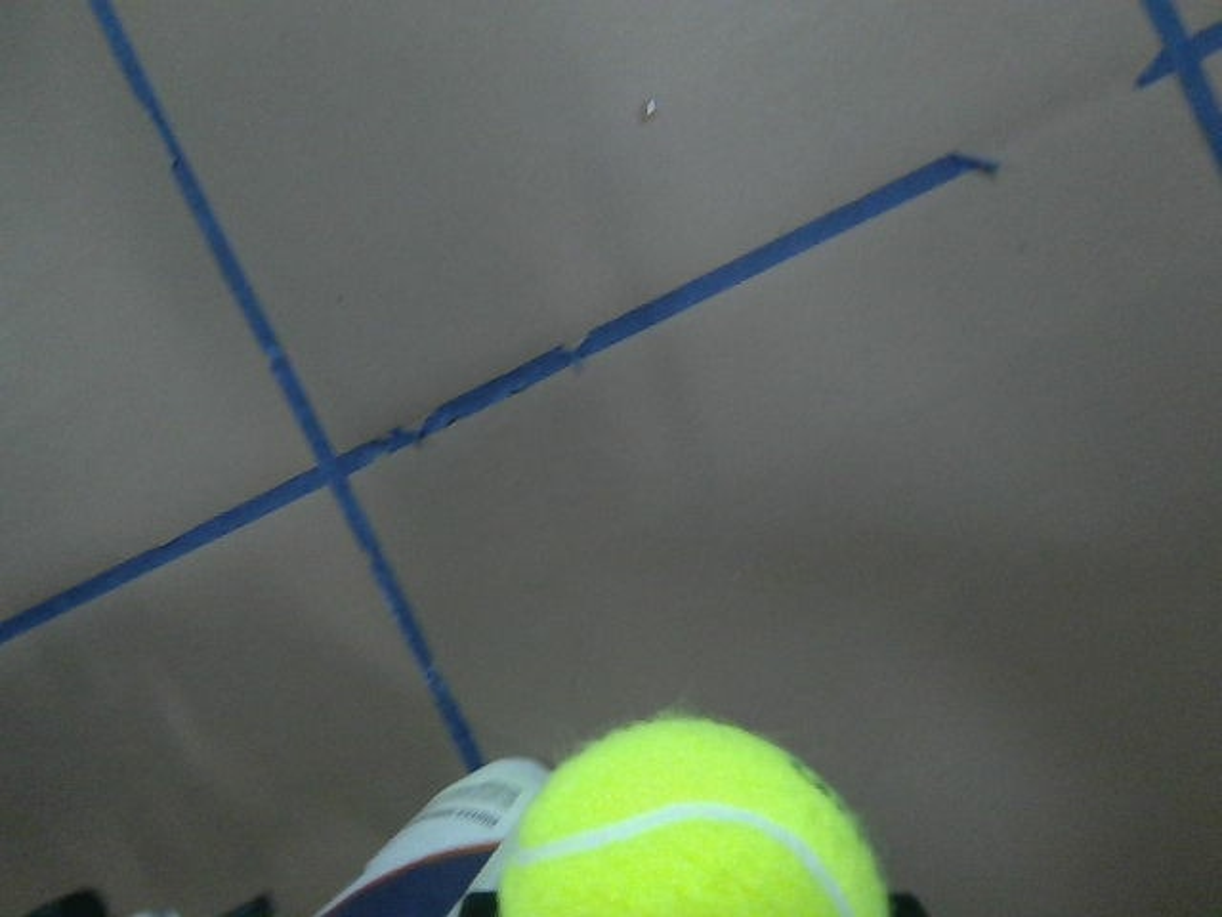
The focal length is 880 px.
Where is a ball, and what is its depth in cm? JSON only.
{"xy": [680, 816], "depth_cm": 12.8}
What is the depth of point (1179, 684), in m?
0.361
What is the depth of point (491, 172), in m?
0.388
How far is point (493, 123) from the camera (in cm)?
38.6
